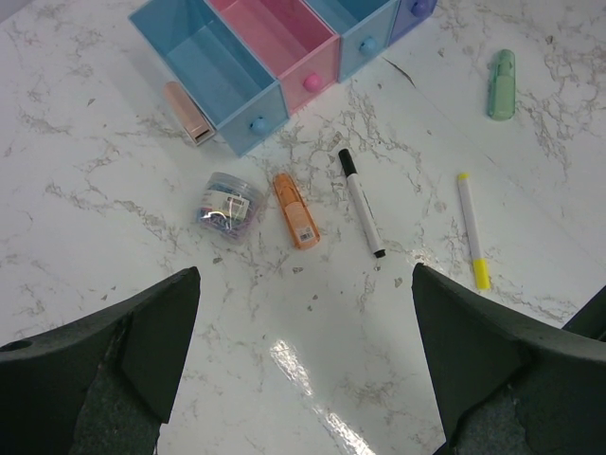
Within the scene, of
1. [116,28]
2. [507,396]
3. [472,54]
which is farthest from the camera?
[116,28]

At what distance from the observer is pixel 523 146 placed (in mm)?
405

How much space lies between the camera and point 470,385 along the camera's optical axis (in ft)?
0.32

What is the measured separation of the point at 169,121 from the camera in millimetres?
428

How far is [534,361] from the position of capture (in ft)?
0.23

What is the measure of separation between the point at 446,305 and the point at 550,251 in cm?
34.0

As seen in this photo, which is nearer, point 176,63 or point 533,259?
point 533,259

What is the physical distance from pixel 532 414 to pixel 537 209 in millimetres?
382

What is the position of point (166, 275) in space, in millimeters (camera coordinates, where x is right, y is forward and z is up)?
(-150, 391, -49)

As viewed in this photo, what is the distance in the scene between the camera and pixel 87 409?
0.246ft

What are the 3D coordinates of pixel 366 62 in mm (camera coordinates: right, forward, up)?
(68, 429, 193)

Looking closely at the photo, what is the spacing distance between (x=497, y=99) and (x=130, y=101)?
1.375 ft

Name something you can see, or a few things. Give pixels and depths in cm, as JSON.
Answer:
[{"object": "bins", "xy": [248, 123], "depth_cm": 37.0}, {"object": "orange eraser", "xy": [297, 210], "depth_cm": 38.6}, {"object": "desk", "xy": [96, 237], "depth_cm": 40.3}]

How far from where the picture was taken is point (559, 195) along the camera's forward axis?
0.39m

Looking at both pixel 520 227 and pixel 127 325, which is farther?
pixel 520 227

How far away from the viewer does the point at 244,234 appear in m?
0.40

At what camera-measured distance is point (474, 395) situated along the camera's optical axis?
0.09 metres
